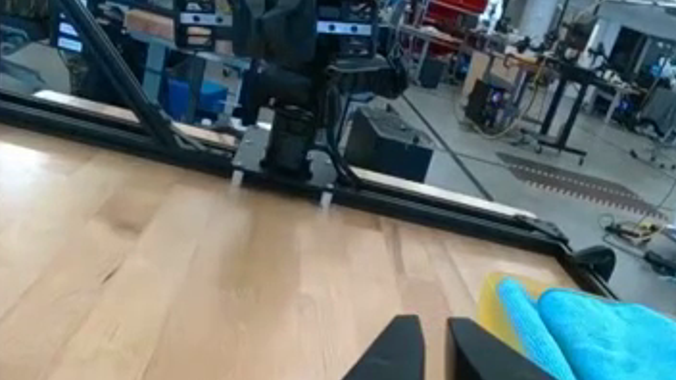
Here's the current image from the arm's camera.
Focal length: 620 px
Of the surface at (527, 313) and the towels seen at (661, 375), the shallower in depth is the towels seen at (661, 375).
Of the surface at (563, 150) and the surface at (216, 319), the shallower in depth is the surface at (216, 319).
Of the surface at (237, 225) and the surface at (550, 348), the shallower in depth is the surface at (550, 348).
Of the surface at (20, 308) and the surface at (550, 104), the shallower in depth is the surface at (20, 308).
